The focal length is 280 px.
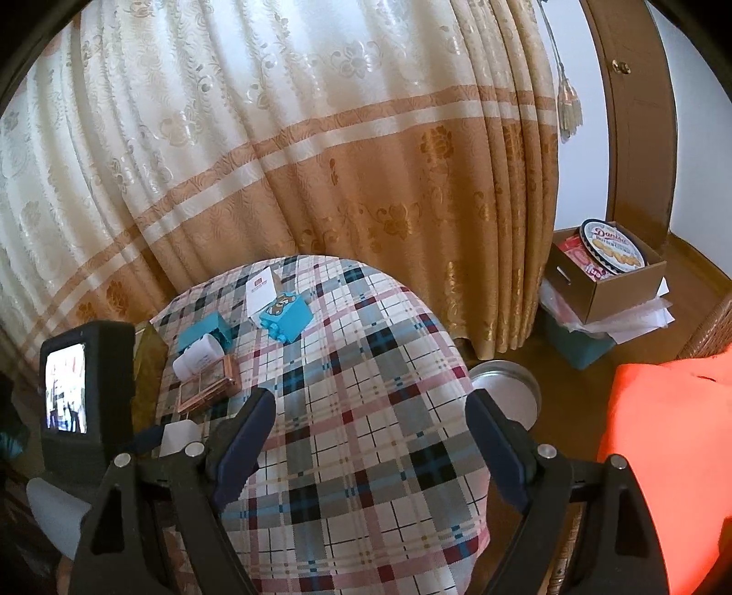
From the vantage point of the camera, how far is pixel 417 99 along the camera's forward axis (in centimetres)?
44.2

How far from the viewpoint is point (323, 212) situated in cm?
47.0

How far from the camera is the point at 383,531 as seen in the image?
11.8 centimetres

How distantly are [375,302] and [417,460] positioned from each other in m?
0.15

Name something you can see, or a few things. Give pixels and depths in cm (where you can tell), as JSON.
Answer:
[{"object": "metal lid", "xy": [503, 385], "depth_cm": 76.9}, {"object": "striped curtain", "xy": [320, 160], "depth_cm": 41.7}, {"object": "cookie tin", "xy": [609, 261]}, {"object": "orange cushion", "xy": [664, 449]}]

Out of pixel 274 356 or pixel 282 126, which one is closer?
pixel 274 356

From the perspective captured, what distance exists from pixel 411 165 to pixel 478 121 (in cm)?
16.5

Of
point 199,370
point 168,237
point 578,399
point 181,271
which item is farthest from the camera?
point 578,399

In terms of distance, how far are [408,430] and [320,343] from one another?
0.399ft

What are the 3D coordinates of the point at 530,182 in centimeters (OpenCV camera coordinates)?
(34.6, -28.4, 48.3)

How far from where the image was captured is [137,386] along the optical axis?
0.23 meters

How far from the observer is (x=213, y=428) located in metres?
0.21

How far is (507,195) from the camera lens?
48.9cm

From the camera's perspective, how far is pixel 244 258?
478 millimetres

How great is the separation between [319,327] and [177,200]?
0.36m

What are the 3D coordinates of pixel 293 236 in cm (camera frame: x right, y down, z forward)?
(-14.5, -15.0, 51.2)

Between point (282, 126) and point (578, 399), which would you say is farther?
point (578, 399)

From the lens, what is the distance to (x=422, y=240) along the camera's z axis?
0.61m
